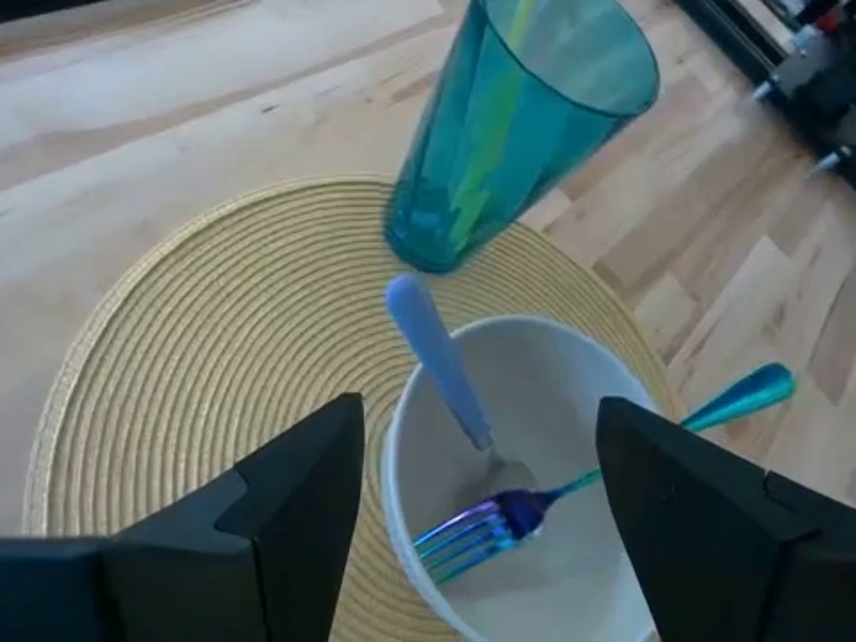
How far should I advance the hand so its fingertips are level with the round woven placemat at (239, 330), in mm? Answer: 210
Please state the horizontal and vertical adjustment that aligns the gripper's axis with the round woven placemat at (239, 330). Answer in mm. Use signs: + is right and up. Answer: [-124, -59]
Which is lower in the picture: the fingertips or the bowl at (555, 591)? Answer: the bowl at (555, 591)
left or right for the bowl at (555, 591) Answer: right
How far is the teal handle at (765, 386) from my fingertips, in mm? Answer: 266
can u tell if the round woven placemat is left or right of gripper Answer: left
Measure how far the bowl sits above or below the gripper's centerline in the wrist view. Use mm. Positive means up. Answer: -201
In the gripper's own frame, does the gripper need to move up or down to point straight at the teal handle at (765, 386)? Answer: down
